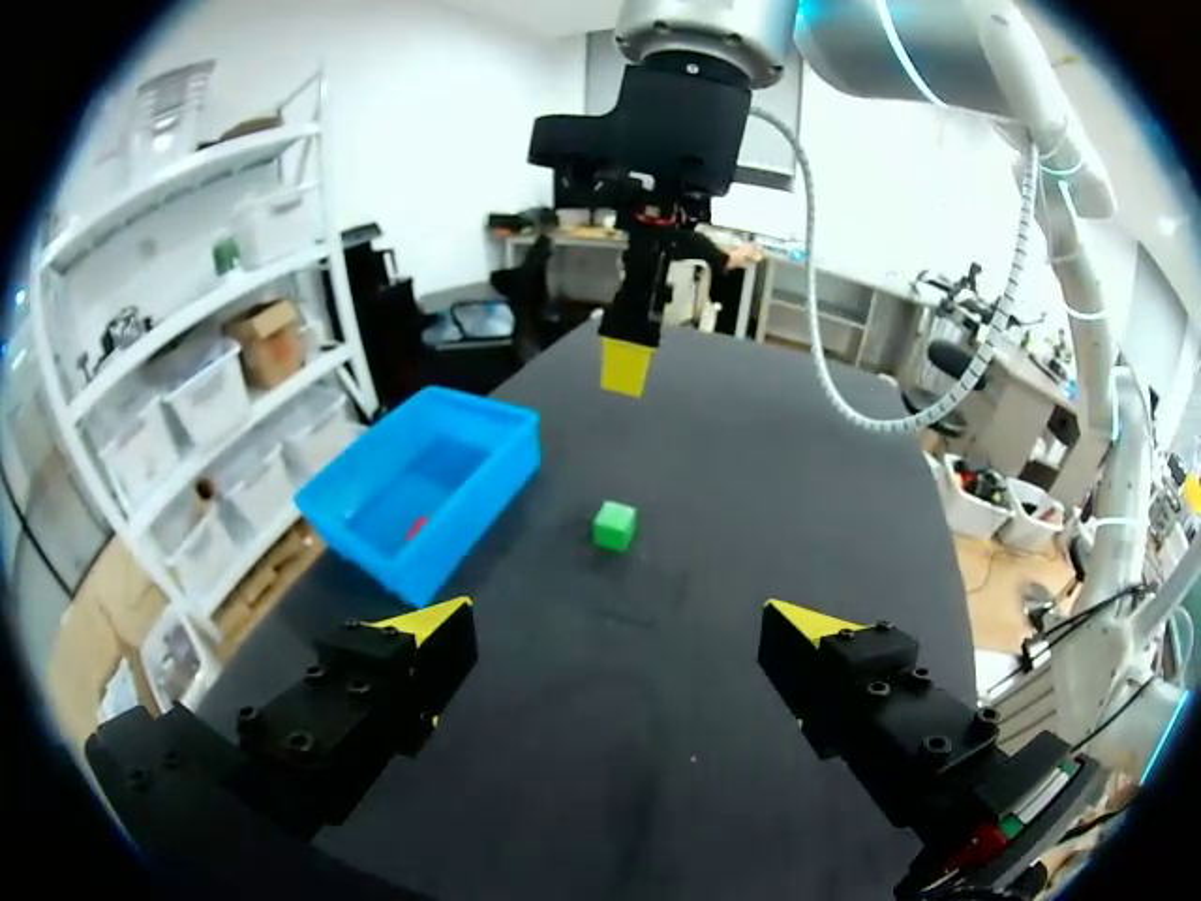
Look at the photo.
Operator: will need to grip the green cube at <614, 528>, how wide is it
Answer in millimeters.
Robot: approximately 41 mm
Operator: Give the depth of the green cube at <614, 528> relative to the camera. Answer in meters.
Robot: approximately 0.347 m
